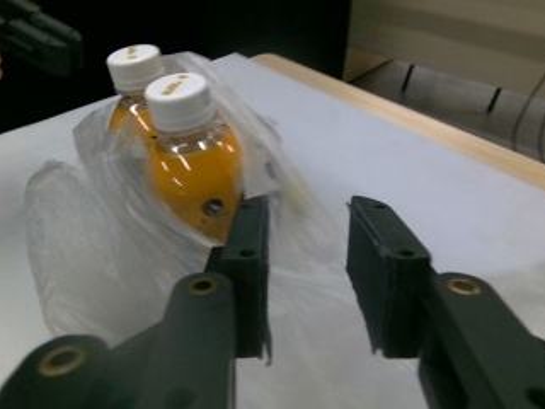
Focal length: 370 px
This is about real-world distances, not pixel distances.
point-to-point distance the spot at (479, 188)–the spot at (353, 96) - 25.2 centimetres
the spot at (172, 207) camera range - 18.5 centimetres
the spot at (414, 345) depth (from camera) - 7.8 centimetres
